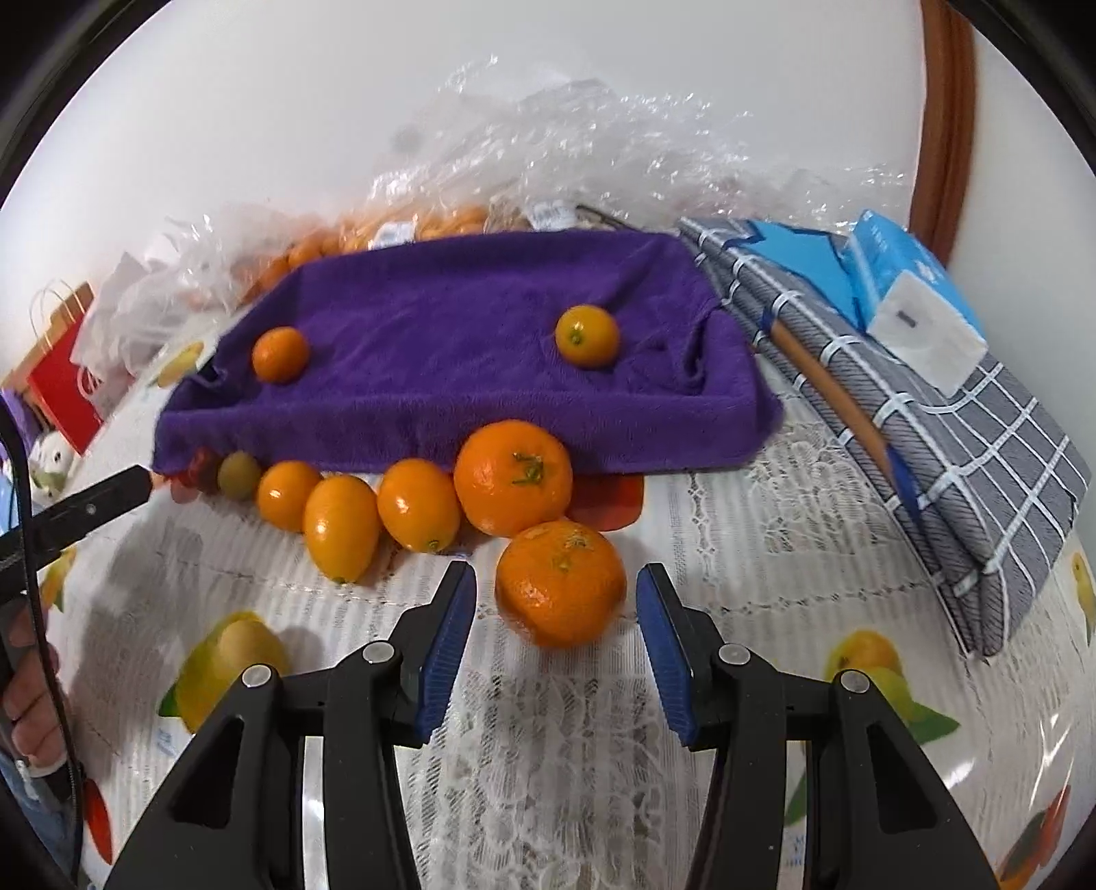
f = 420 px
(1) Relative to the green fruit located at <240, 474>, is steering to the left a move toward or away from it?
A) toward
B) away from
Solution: A) toward
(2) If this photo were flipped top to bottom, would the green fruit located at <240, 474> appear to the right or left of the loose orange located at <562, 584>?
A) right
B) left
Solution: B) left
